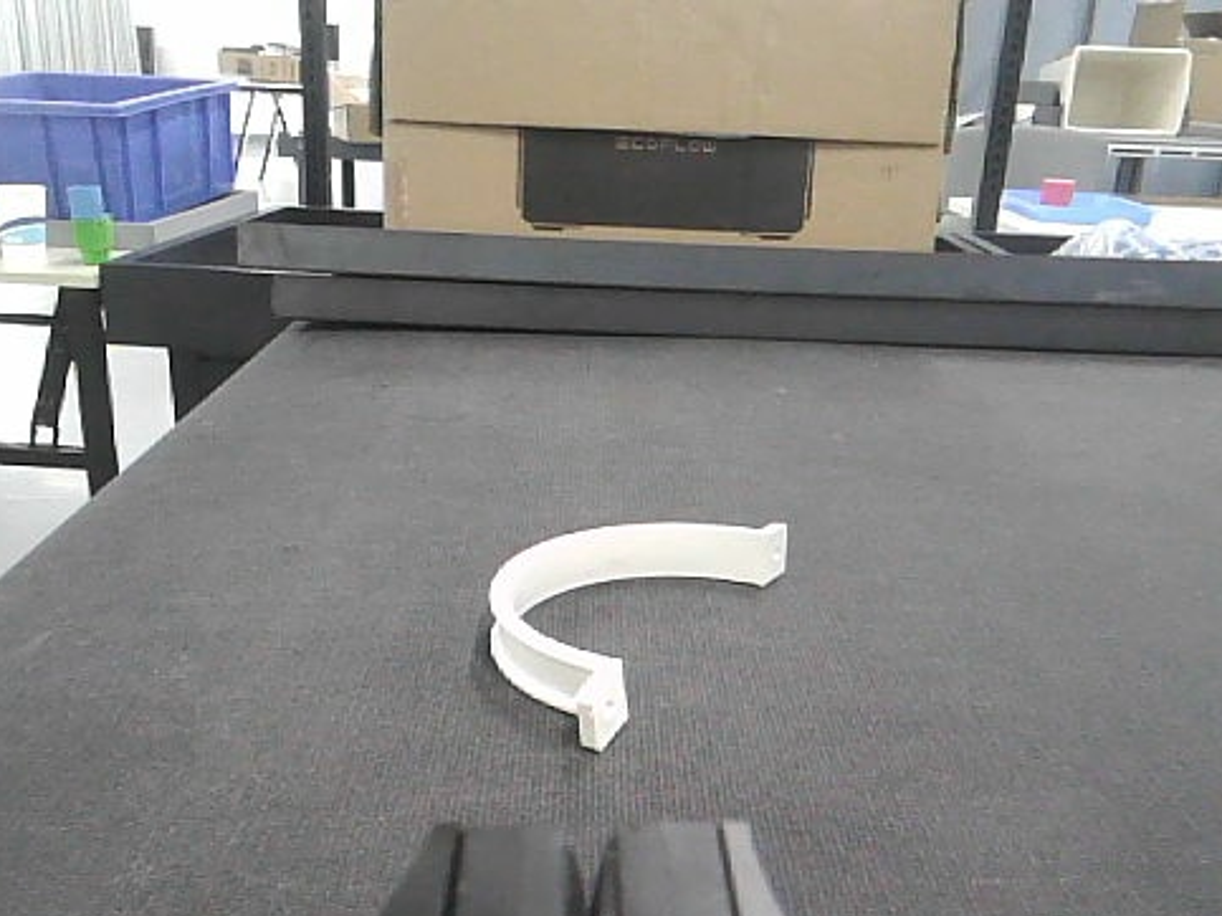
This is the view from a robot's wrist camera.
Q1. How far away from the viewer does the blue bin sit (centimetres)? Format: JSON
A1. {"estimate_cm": 168.7}

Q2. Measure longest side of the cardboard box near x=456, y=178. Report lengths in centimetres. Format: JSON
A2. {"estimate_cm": 46.8}

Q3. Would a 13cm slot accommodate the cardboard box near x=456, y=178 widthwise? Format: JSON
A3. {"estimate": true}

